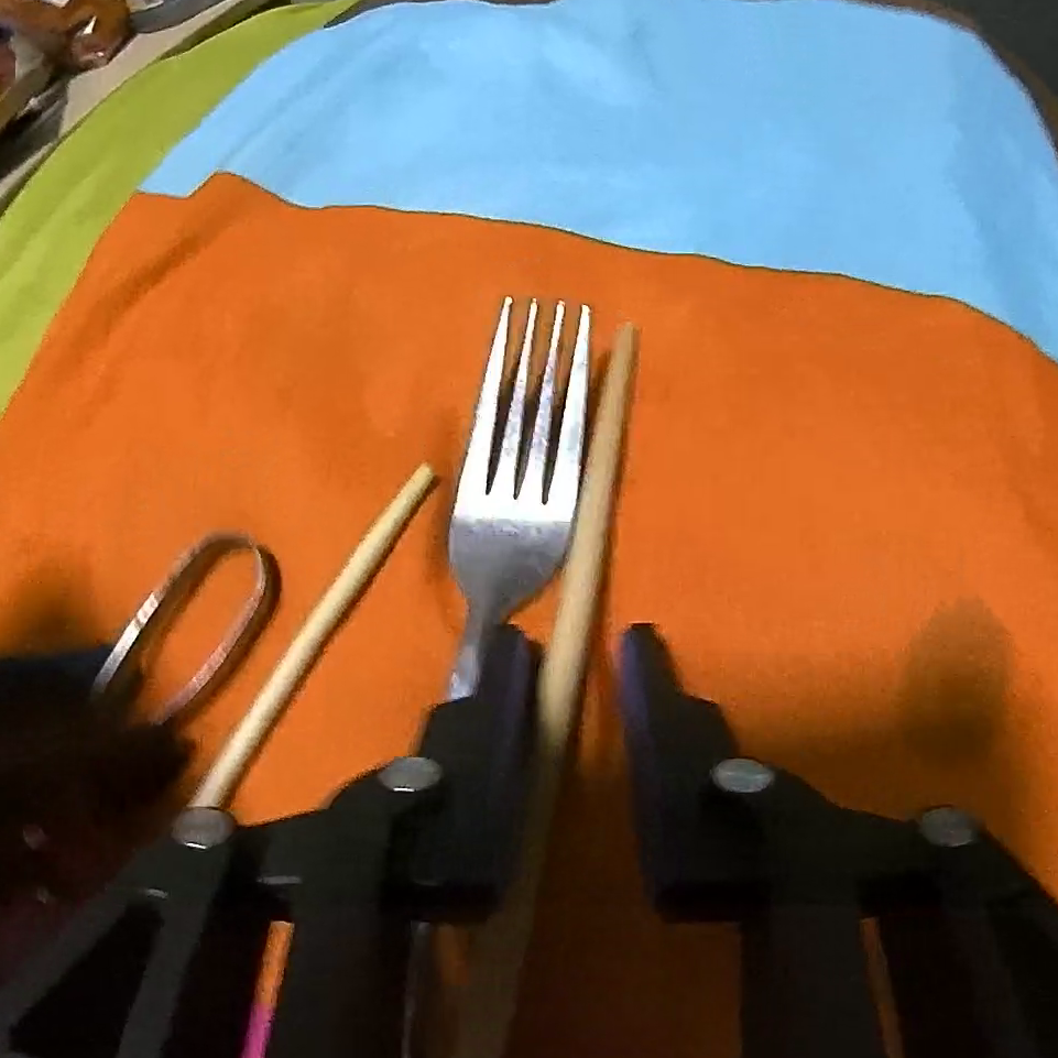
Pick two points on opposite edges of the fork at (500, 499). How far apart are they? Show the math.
Actual size ~ 2.5 cm
Endpoints: (457, 491), (574, 513)
Size in pixels = sqrt((574 - 457)**2 + (513 - 491)**2) = 119 px
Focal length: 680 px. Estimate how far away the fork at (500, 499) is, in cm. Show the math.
Depth = focal length * actual size / size in pixels = 680 * 2.5 / 119 = 14.3 cm
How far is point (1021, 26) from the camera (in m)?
0.622
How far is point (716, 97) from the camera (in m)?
0.197
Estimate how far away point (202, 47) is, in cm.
34.0
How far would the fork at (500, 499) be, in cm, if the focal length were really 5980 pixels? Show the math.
Depth = focal length * actual size / size in pixels = 5980 * 2.5 / 119 = 125.6 cm
